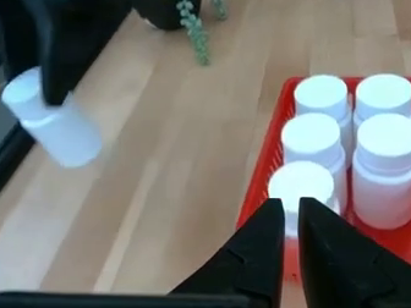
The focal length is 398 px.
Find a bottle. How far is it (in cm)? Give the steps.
Location: (58, 125)
Edges: (14, 78), (91, 159)
Apparent size = √((91 - 14)² + (159 - 78)²) = 112 px
Actual size ≈ 7.9 cm
Distance from the camera = focal length · actual size / apparent size = 398 · 7.9 / 112 = 28.1 cm
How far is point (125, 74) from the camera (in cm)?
49.0
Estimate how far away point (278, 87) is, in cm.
40.4
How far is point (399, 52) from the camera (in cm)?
40.4
